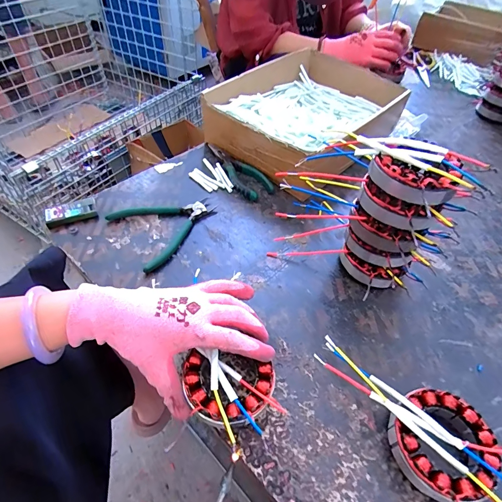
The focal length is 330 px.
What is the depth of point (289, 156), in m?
0.564
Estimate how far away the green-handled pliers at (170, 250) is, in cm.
47.3
